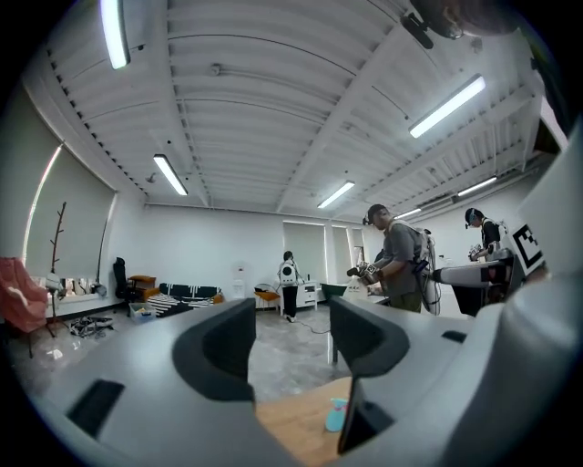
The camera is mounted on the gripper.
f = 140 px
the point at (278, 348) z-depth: 152.4cm
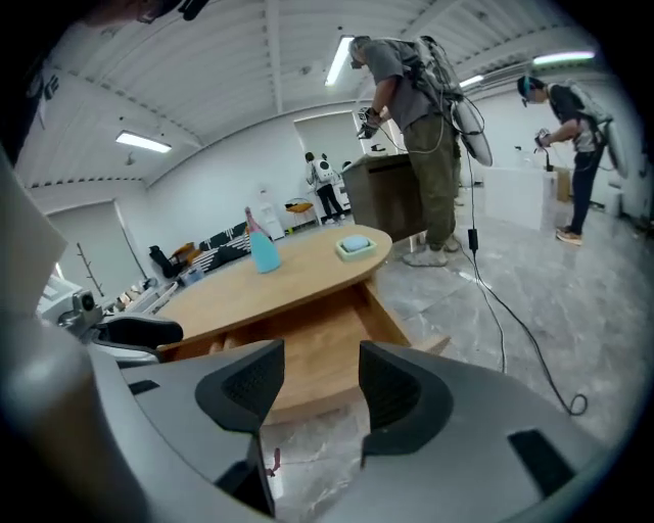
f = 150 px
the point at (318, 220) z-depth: 325.7cm
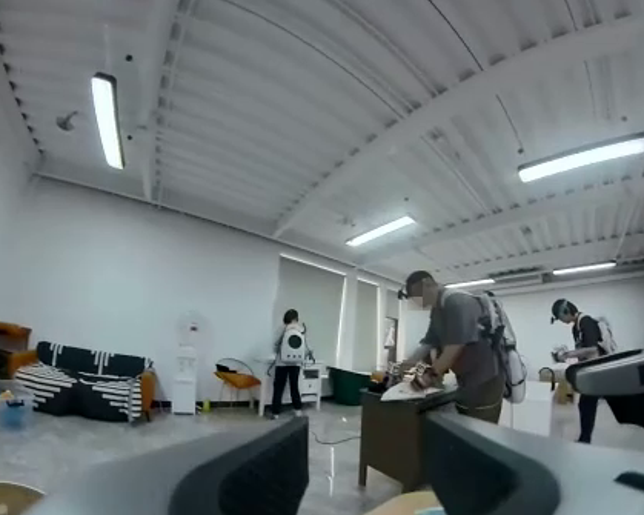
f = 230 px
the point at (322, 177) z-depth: 266.6cm
